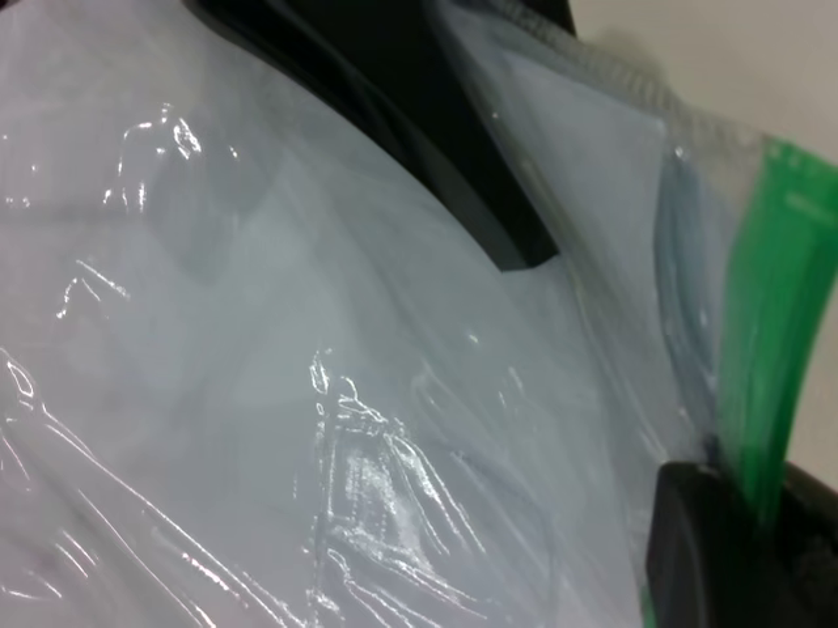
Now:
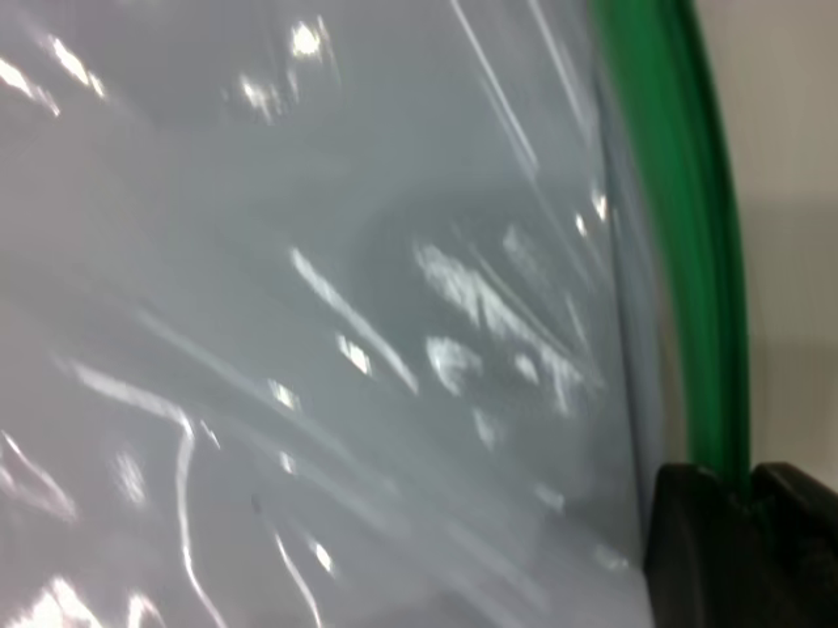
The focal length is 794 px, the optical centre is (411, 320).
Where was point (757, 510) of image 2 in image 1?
on the gripper
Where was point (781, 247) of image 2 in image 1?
out of view
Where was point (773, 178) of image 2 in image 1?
out of view
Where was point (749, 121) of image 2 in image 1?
out of view
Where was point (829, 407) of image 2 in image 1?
out of view
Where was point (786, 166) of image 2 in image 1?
out of view
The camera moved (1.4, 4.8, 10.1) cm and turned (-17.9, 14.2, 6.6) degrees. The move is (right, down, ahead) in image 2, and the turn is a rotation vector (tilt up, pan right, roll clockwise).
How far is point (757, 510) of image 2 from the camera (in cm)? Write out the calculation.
Same point in image 1: it moves with the camera, so can't triangulate
Depth ≈ 11.2 cm
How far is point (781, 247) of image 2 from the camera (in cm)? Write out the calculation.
Same point in image 1: out of view, so can't triangulate
Depth ≈ 11.2 cm
